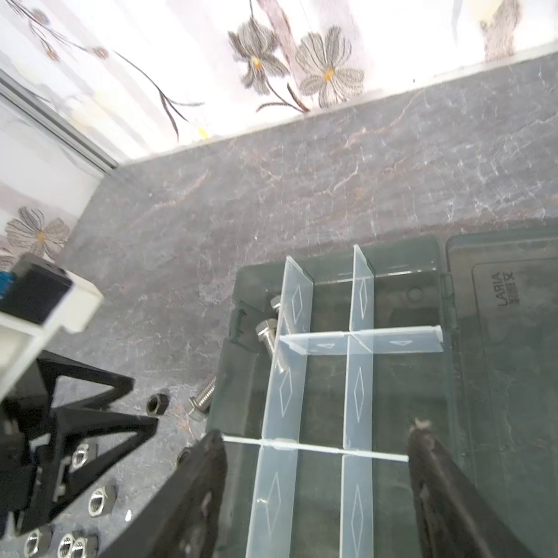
**Question:** I need to line up with the silver nut at (103, 494). How far sideways?
**Answer:** 21.9 centimeters left

**Question:** Find the depth of the silver nut at (103, 494).
**Answer:** 33.0 centimeters

